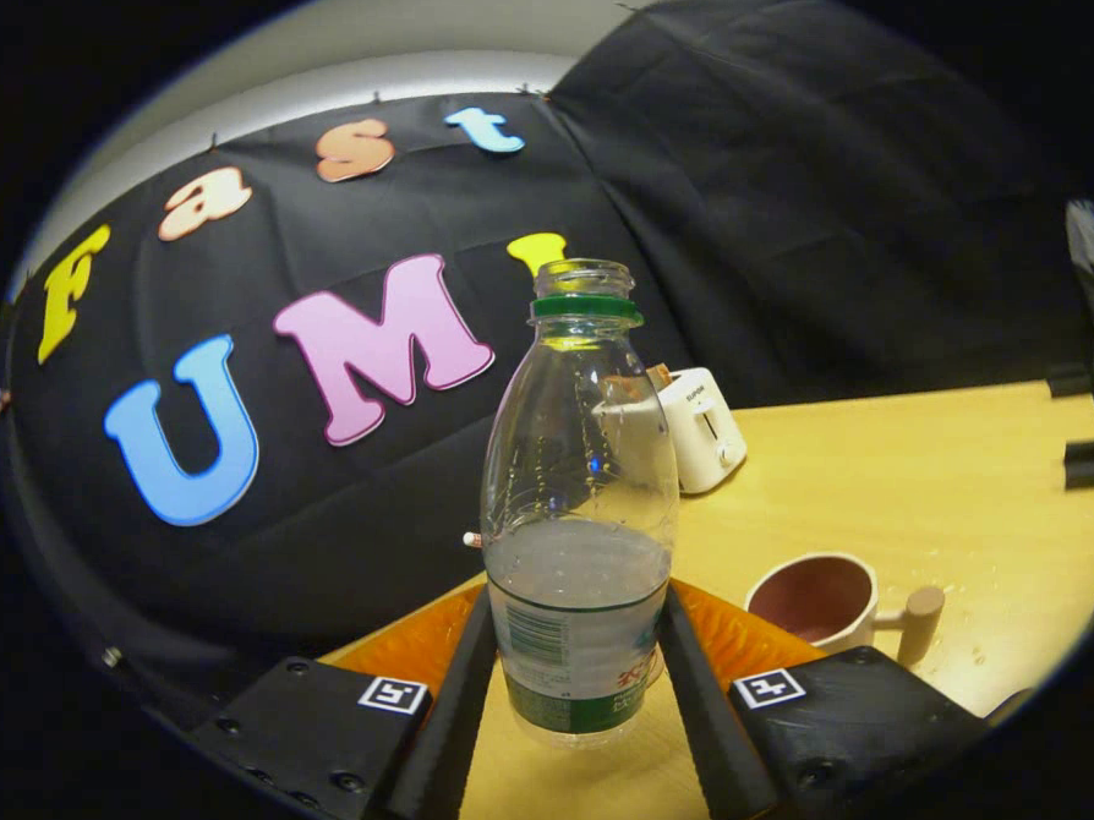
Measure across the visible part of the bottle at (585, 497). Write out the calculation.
True span: about 5.5 cm
Opposite edges: (483, 486), (675, 507)
Apparent span = sqrt((675 - 483)^2 + (507 - 486)^2) = 193 px
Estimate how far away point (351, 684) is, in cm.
6.1
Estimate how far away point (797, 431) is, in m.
0.576
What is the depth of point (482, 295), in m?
0.738
